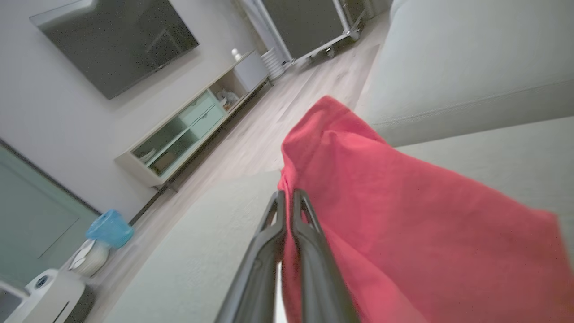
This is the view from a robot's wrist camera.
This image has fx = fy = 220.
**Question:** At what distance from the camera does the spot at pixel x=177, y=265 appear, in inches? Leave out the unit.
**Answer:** 15.7

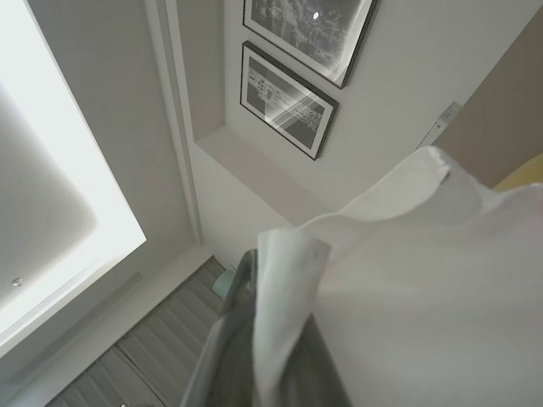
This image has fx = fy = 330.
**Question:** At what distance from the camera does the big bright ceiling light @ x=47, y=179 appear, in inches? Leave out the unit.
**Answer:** 78.6

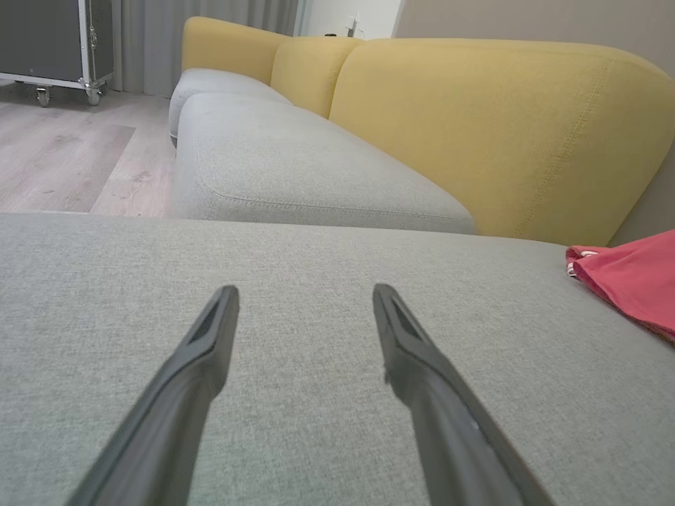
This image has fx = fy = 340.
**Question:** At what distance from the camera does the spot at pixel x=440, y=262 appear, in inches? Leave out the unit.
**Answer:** 13.2

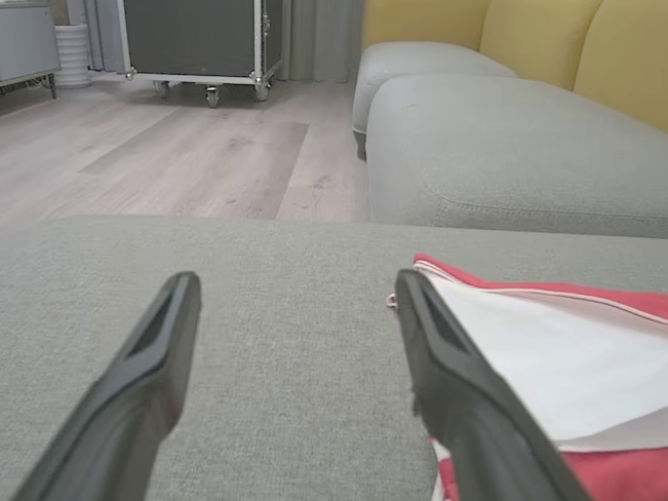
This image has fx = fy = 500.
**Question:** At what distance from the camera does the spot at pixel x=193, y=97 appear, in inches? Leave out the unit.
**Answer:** 111.0

